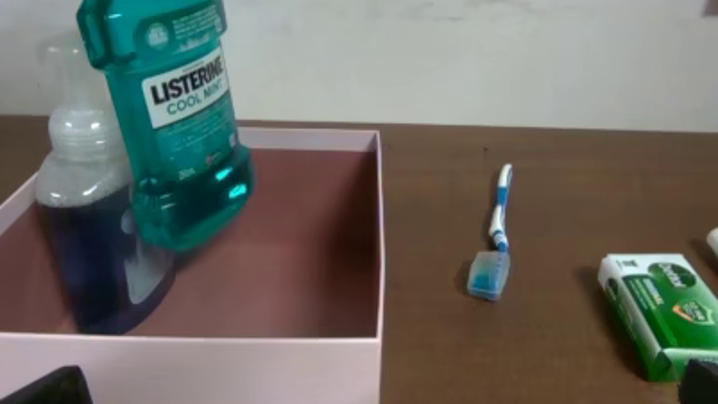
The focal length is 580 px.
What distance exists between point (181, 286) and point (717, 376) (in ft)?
1.13

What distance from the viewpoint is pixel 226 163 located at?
0.30m

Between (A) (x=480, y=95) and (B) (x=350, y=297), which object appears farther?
(A) (x=480, y=95)

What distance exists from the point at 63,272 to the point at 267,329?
0.387 feet

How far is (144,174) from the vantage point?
0.930 feet

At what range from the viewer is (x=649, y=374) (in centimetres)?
31.5

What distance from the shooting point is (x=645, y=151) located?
576mm

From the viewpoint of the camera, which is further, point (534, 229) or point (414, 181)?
point (414, 181)

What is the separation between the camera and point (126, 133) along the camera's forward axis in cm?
27.0

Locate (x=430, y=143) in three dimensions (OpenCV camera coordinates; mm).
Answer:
(73, -59, 585)

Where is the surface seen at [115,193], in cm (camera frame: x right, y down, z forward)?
(-12.7, -0.4, 30.4)

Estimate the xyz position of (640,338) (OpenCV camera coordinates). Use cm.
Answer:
(15.8, 7.7, 32.3)

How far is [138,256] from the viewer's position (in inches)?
13.16

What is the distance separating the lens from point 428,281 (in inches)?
15.39

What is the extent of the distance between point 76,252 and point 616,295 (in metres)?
0.31

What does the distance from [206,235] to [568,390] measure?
21.0cm

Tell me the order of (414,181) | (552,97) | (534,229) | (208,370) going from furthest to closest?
(552,97) > (414,181) > (534,229) > (208,370)

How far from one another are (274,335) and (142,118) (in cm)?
15.1

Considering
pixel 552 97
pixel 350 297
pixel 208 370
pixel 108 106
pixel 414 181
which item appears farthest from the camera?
pixel 552 97

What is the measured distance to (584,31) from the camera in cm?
57.1

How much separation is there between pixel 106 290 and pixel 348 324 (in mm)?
139

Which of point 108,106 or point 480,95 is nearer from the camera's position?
point 108,106

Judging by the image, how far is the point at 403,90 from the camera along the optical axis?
2.003ft
